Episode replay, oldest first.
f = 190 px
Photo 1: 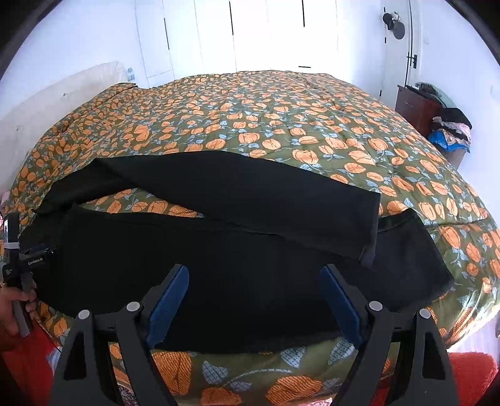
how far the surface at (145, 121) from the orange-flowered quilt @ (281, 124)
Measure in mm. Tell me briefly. It comes to 555mm.
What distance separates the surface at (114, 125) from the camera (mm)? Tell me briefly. I'd estimate 703mm.
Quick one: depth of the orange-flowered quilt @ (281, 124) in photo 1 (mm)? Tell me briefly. 431mm from the camera.
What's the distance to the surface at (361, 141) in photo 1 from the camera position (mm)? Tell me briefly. The camera is 377mm from the surface at (361, 141) in photo 1.
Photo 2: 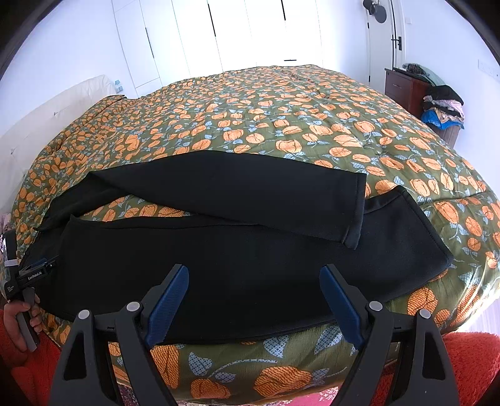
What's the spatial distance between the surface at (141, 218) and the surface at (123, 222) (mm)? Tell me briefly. Just about 40mm.
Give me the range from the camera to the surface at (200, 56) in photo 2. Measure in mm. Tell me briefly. 1573mm or so.
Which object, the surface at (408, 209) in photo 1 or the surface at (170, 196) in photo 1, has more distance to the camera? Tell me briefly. The surface at (170, 196) in photo 1 is farther.
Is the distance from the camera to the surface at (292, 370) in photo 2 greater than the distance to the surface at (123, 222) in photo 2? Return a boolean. False
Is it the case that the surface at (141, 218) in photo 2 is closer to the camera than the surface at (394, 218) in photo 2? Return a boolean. False
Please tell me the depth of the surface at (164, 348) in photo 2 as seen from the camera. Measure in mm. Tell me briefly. About 119mm.
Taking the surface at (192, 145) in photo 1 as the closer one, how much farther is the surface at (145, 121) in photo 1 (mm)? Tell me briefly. 208mm.
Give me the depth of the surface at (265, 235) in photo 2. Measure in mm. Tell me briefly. I'd estimate 189mm.
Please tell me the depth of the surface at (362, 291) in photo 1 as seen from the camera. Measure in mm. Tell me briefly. It's about 141mm away.
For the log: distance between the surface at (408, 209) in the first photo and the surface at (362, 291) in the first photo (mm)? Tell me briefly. Roughly 141mm in a straight line.
